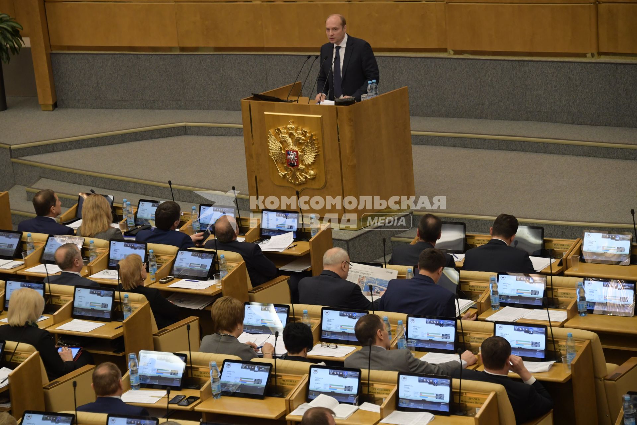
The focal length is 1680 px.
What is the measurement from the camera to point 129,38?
22437mm

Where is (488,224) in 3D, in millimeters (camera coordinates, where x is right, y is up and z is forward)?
(1433, -105, 14164)

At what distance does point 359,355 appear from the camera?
27.5ft

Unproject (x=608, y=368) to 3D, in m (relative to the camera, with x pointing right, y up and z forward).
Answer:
(1.55, -0.83, 8.92)

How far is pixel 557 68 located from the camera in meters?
17.9

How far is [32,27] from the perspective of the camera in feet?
73.2

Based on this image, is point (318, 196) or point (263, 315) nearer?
point (263, 315)

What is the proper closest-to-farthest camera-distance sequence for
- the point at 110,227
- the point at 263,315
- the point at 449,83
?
the point at 263,315 < the point at 110,227 < the point at 449,83

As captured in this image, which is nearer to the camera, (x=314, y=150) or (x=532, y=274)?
(x=532, y=274)

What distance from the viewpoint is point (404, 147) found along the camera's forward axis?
14.5m

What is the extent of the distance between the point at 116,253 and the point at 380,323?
4333mm

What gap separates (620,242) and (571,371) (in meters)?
3.01

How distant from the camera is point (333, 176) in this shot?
13.4 meters

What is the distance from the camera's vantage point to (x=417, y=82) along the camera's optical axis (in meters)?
19.6

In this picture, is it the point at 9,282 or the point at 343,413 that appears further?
the point at 9,282

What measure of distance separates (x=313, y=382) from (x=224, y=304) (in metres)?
1.20

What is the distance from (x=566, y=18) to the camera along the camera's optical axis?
58.7 feet

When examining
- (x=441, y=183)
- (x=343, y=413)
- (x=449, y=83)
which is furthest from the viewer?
(x=449, y=83)

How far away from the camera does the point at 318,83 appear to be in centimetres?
1453

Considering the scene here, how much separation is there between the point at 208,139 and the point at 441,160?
12.8 ft

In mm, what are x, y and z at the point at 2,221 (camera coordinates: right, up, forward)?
(-2904, -81, 15430)

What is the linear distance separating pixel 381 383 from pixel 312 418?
170cm

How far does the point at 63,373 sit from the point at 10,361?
0.50 metres
